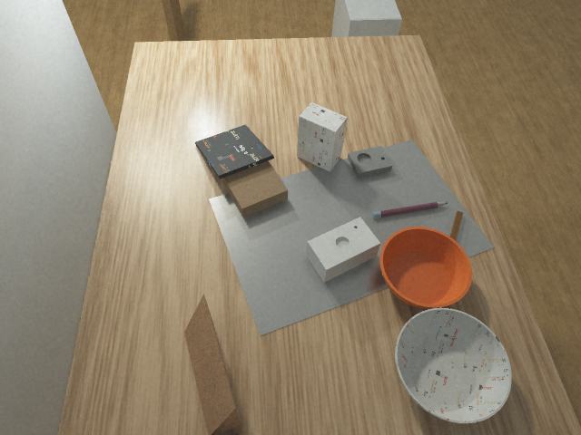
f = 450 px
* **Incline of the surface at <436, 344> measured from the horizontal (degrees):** 0
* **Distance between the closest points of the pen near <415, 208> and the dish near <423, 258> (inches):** 2
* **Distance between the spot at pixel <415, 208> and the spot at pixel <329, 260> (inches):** 8
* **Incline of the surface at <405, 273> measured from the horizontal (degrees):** 0
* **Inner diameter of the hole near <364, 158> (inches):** 1
